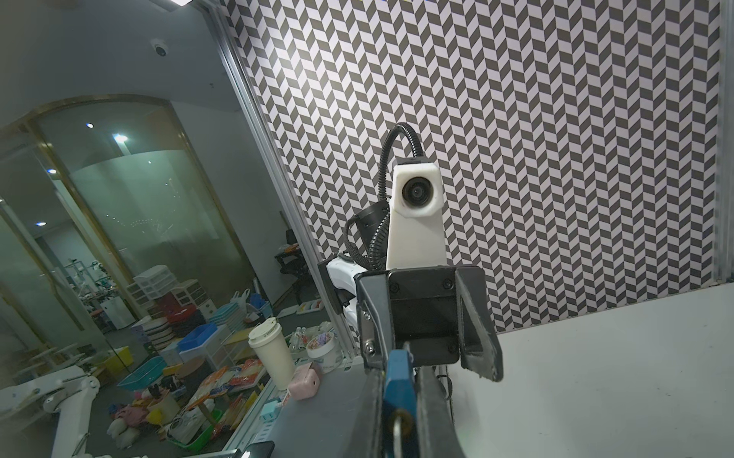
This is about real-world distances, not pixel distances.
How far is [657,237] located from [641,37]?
0.437 metres

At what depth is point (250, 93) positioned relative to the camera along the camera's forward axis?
62.6cm

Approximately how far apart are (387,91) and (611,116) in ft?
1.679

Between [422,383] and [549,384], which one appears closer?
[422,383]

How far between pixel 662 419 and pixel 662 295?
42.0cm

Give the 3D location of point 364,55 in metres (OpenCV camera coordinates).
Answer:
(-0.069, -0.406, 0.586)

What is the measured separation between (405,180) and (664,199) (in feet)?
2.581

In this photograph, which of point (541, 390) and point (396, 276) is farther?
point (541, 390)

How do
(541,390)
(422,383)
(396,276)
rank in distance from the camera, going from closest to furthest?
(422,383), (396,276), (541,390)

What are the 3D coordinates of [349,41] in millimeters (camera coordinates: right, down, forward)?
(-102, -434, 580)

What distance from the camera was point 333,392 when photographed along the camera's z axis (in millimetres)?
678

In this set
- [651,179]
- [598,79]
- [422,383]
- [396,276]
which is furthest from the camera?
[651,179]

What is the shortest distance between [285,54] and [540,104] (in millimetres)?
605

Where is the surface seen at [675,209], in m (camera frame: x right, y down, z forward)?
(0.688, -0.081, 0.622)

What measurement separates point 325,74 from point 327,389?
76.2 cm

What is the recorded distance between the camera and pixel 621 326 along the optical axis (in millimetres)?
593

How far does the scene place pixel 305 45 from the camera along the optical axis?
0.591 meters

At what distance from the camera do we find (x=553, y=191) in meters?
0.637

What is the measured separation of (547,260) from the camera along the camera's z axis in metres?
0.689

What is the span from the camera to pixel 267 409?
676 mm

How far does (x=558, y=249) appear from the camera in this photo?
0.677m

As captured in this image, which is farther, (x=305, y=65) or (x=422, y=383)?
(x=305, y=65)

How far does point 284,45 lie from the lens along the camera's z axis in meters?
0.595
